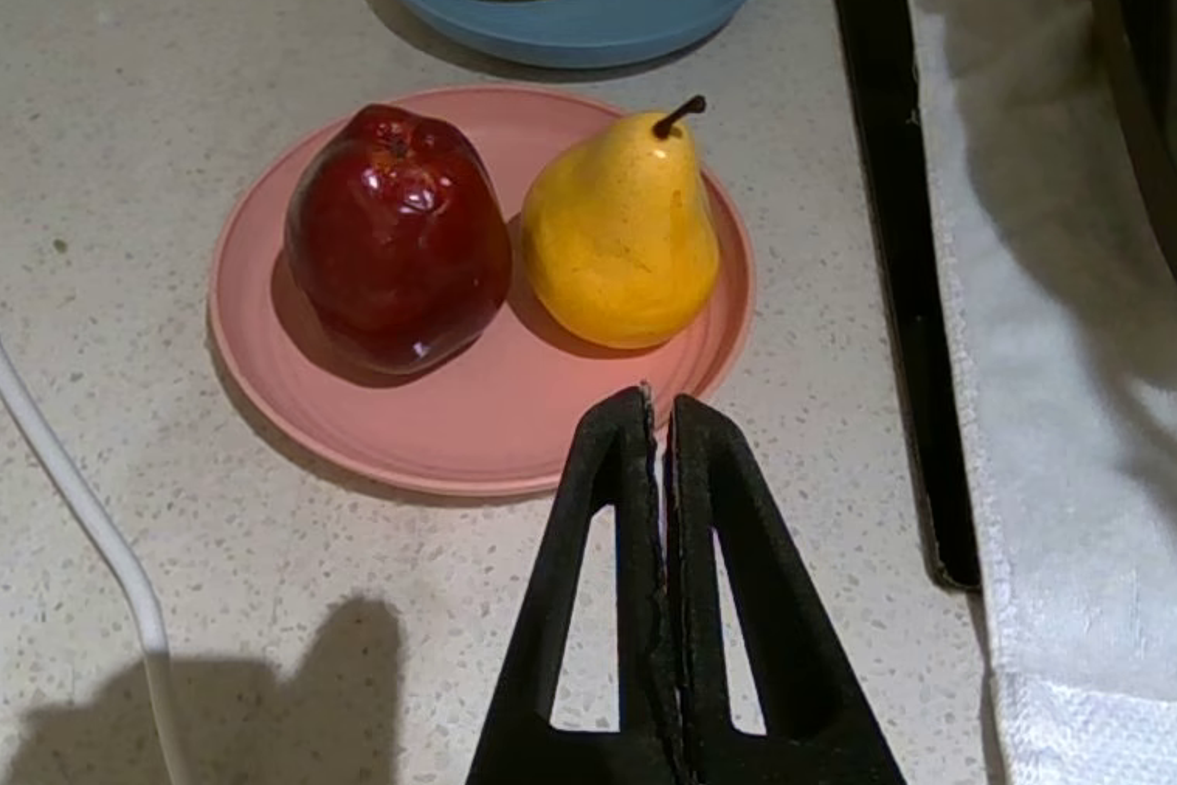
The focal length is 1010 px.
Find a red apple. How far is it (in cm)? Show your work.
Location: (397, 245)
Edges: (335, 135), (465, 344)
Apparent size = √((465 - 335)² + (344 - 135)²) = 246 px
Actual size ≈ 7.3 cm
Distance from the camera = focal length · actual size / apparent size = 1010 · 7.3 / 246 = 30.0 cm
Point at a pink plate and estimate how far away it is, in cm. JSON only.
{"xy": [459, 432], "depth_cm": 33.2}
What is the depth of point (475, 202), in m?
0.299
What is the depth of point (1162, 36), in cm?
34.5
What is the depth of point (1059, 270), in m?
0.372
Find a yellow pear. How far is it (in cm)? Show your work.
Location: (617, 233)
Edges: (608, 128), (630, 347)
Apparent size = √((630 - 608)² + (347 - 128)²) = 220 px
Actual size ≈ 7.1 cm
Distance from the camera = focal length · actual size / apparent size = 1010 · 7.1 / 220 = 32.6 cm
